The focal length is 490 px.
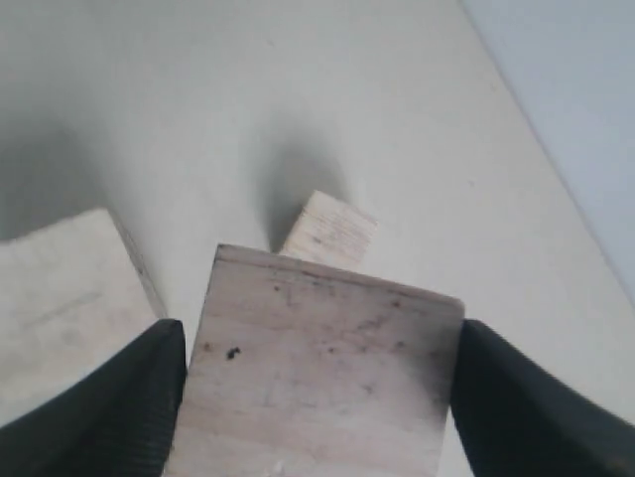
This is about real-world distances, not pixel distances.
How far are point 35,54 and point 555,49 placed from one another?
1.215 feet

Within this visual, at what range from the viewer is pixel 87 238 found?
0.841ft

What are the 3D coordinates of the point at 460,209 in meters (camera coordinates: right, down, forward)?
(0.116, -0.009, 0.391)

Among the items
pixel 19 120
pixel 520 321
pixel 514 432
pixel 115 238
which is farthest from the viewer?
pixel 520 321

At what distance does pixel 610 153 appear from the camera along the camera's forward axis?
1.176ft

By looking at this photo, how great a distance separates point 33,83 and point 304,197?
20.3 centimetres

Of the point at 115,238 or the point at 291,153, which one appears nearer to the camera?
the point at 115,238

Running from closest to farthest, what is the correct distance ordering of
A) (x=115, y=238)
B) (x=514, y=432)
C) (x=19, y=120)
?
(x=514, y=432), (x=115, y=238), (x=19, y=120)

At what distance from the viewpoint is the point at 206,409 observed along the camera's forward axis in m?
0.105

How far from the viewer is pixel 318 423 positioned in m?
0.105

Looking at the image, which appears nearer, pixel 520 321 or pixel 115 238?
pixel 115 238

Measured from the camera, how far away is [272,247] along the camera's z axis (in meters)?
0.353

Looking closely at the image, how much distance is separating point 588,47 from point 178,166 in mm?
294

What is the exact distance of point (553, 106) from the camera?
38.7 cm

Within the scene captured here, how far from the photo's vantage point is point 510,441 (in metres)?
0.088

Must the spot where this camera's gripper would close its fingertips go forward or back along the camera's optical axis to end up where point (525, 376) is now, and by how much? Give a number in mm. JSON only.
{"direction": "back", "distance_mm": 30}

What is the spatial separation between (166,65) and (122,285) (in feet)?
0.596

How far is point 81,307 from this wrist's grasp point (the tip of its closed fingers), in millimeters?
177

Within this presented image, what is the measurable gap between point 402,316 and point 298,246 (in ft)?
0.681

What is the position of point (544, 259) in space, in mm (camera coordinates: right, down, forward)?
(185, 32, 399)

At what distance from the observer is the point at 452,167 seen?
39.6 centimetres

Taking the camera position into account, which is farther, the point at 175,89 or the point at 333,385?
the point at 175,89

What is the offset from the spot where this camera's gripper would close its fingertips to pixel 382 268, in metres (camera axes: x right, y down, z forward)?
(0.049, 0.003, 0.250)

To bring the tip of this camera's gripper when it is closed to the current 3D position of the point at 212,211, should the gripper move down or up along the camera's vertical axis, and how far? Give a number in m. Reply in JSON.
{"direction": "up", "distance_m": 0.040}

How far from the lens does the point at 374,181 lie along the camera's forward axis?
1.245 ft

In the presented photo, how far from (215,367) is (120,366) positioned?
2.0 cm

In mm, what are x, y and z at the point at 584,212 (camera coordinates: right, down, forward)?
(222, -7, 408)
